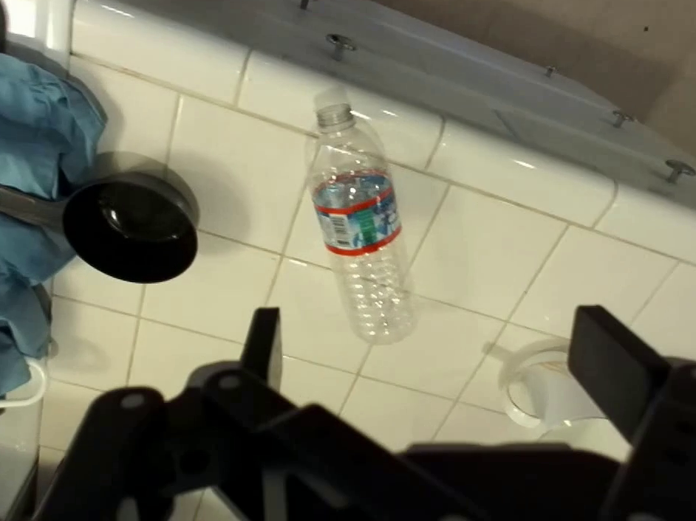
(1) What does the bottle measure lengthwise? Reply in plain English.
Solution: Taking its longest dimension, the bottle measures about 227 millimetres.
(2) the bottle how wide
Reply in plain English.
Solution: The bottle is approximately 61 millimetres in width.
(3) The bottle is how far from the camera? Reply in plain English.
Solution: Looking through the camera, the bottle is about 395 millimetres away.
